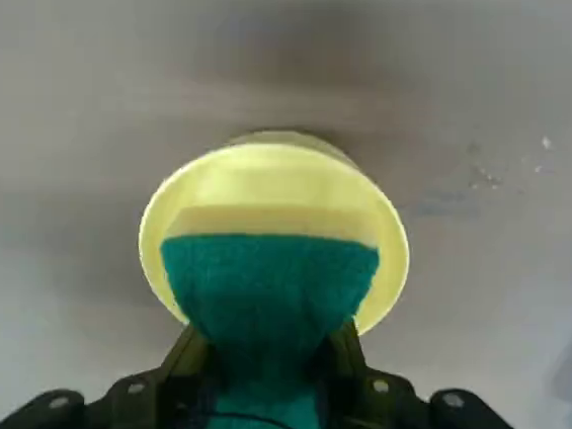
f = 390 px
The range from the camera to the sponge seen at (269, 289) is 11.9 cm.
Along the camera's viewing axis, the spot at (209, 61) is 16.8 cm out.
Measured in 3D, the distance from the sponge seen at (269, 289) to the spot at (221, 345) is 2.3 cm.
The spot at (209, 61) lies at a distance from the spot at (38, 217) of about 13.3 cm.
